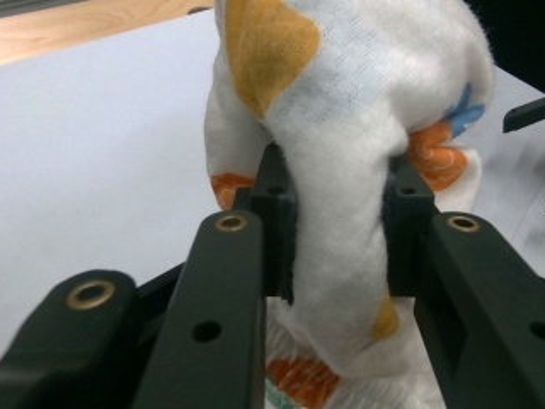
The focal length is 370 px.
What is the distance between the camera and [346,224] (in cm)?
8.3

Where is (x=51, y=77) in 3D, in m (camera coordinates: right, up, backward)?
(-0.179, 0.103, -0.314)

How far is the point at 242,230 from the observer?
3.04 inches

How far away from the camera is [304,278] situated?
3.47 inches

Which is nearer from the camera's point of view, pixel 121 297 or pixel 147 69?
pixel 121 297

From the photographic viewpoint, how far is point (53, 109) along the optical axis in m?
0.293

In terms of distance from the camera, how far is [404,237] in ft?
0.282

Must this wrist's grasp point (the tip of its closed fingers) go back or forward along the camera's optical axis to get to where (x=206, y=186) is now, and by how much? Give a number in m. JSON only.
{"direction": "forward", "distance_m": 0.166}

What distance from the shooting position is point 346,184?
0.270ft

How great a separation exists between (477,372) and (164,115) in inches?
11.69

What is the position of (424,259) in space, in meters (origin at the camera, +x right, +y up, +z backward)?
(0.035, -0.013, -0.083)

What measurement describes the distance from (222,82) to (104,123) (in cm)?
22.3

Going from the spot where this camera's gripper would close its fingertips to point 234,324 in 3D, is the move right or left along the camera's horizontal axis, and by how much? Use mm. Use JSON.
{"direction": "left", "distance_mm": 19}

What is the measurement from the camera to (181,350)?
0.168ft

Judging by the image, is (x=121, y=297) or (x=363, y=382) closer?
(x=121, y=297)

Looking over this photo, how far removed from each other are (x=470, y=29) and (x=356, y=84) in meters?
0.039

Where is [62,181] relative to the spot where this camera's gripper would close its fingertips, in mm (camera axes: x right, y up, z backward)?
(-152, 11, -149)

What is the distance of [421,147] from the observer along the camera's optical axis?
3.89 inches

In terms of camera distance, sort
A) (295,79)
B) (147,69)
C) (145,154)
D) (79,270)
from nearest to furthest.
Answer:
1. (295,79)
2. (79,270)
3. (145,154)
4. (147,69)

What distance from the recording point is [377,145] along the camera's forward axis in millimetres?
83

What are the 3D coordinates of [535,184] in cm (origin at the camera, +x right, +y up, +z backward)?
(25.9, 1.9, -34.2)

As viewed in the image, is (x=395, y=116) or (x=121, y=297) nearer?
(x=121, y=297)

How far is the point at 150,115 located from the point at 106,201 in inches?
3.54

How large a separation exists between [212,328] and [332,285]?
0.037 metres

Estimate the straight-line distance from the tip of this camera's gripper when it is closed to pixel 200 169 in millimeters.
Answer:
188

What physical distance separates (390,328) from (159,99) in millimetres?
286

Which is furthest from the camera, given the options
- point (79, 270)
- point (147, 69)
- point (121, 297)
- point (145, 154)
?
point (147, 69)
